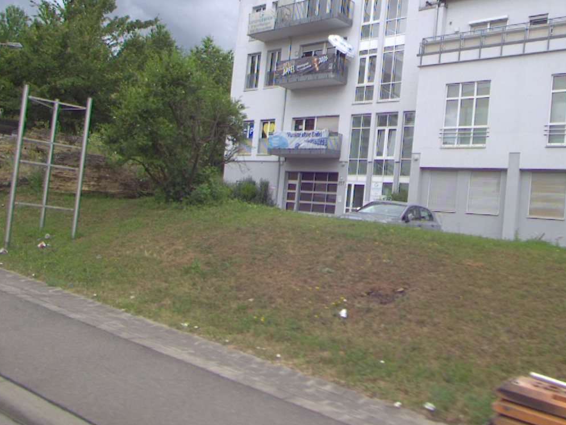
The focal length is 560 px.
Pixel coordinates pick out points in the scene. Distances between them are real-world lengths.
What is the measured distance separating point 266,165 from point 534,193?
1859 centimetres

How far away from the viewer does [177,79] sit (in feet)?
33.3

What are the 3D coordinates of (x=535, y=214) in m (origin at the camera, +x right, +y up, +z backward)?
(10.79, -0.10, -22.92)

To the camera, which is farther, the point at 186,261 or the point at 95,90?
the point at 95,90

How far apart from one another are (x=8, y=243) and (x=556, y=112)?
21.1m

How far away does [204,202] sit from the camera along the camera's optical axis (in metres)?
10.4

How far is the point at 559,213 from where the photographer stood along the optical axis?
874 inches

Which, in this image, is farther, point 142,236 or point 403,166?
point 403,166

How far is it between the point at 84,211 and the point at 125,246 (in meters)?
2.58

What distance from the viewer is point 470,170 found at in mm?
25186

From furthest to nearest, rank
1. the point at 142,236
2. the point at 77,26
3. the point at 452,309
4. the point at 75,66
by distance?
the point at 77,26, the point at 75,66, the point at 142,236, the point at 452,309

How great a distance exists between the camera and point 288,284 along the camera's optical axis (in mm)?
6732

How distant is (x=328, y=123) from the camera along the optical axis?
33665mm

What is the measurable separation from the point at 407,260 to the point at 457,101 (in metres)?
20.9

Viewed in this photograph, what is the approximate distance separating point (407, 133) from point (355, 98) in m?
3.62

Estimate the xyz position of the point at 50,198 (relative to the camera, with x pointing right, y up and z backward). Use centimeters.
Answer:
(-452, 26, -1166)

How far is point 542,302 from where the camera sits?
562 centimetres

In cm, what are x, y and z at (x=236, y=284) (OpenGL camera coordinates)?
(-55, -84, -695)

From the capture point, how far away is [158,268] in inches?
303

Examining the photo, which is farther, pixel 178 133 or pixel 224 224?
pixel 178 133

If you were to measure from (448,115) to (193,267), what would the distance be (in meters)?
21.2

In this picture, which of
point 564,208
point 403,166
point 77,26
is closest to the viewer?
point 77,26

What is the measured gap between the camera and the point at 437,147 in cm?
2617
